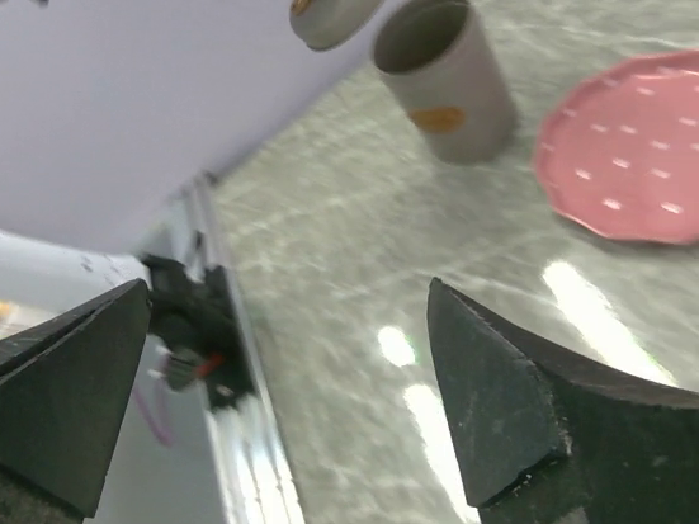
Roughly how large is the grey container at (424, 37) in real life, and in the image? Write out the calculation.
Actual size ~ 18.5 cm
Opposite edges: (407, 2), (486, 160)
Size in the image = sqrt((486 - 407)**2 + (160 - 2)**2) = 177 px
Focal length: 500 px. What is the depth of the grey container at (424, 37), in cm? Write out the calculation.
Depth = focal length * actual size / size in the image = 500 * 18.5 / 177 = 52.3 cm
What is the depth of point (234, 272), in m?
0.700
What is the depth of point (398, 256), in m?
0.556
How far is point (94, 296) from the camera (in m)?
0.502
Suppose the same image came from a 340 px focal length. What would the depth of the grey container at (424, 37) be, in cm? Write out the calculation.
Depth = focal length * actual size / size in the image = 340 * 18.5 / 177 = 35.5 cm
